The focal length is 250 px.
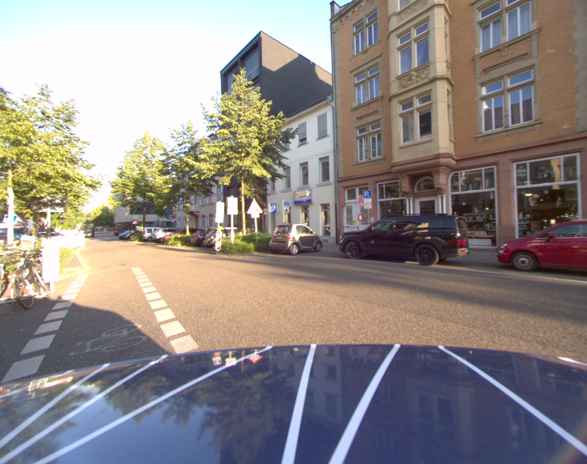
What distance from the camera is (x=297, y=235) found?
486 inches

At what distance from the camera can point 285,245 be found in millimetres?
12134

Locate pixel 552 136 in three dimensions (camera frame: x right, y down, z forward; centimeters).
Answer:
(1003, -367, 858)

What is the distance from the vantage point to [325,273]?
25.9ft

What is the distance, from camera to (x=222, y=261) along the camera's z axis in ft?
38.3

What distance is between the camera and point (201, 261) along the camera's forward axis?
11722 millimetres

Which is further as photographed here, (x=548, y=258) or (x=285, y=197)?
(x=285, y=197)

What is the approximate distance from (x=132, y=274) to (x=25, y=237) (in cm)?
1249

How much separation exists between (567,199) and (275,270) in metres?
11.9

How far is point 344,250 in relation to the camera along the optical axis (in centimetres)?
1022

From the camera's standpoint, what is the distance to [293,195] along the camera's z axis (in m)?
20.5

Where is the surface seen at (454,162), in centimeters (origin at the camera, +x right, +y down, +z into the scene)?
(756, -322, 1083)

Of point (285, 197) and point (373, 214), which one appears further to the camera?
point (285, 197)

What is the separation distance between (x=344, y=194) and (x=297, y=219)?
197 inches

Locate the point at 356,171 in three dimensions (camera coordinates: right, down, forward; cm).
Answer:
(411, -389, 1550)

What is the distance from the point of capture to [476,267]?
27.0 ft

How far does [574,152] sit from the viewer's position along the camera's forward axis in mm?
8154

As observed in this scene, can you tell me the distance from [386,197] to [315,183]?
533cm

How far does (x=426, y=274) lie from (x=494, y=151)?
731 cm

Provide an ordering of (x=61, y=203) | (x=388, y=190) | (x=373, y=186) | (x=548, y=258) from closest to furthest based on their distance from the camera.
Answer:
(x=548, y=258) < (x=373, y=186) < (x=388, y=190) < (x=61, y=203)

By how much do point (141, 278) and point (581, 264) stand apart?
1244 centimetres

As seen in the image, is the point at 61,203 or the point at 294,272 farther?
the point at 61,203

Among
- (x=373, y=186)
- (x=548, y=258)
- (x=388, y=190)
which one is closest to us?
(x=548, y=258)
